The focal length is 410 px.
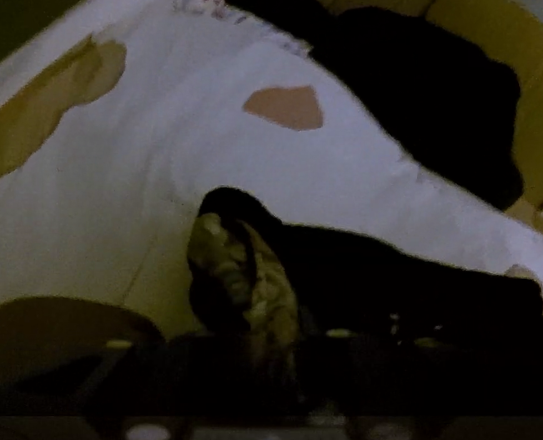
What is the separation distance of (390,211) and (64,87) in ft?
0.950

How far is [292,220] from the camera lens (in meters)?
0.290

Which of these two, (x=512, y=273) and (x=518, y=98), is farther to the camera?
(x=518, y=98)

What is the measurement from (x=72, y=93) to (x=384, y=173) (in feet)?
0.930

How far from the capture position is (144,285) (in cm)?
23.7

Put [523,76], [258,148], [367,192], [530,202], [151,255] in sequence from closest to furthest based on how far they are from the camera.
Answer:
[151,255]
[258,148]
[367,192]
[523,76]
[530,202]

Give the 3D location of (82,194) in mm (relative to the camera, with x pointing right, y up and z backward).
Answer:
(-124, 17, -250)

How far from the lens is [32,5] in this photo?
0.234 metres

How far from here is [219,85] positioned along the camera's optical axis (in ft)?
1.003

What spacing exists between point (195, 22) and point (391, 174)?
0.238m

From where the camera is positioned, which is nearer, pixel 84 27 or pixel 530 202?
pixel 84 27

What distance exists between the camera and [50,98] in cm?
25.7

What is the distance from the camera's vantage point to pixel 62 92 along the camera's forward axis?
26.1 cm

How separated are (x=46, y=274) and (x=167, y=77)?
170 millimetres

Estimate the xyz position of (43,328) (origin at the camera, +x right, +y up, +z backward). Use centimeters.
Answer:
(-11.6, -5.6, -18.1)

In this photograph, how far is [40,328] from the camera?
0.593 ft

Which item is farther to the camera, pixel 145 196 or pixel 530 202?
pixel 530 202

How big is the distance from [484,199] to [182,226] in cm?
34.8

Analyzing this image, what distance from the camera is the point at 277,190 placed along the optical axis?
0.958ft

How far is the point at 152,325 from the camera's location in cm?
21.6

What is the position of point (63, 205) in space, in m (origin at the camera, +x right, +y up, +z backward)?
(-0.136, 0.010, -0.244)

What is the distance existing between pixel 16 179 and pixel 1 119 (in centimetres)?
4.9

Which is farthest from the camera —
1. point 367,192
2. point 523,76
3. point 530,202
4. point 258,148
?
point 530,202
